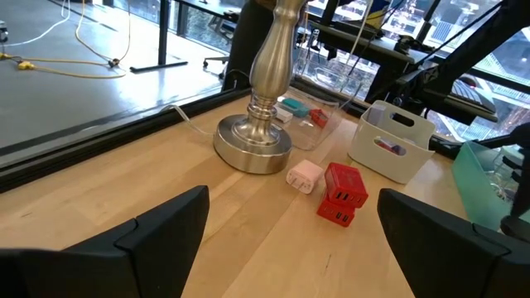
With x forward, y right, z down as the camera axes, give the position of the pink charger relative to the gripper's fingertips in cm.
(28.5, 4.4, 1.5)

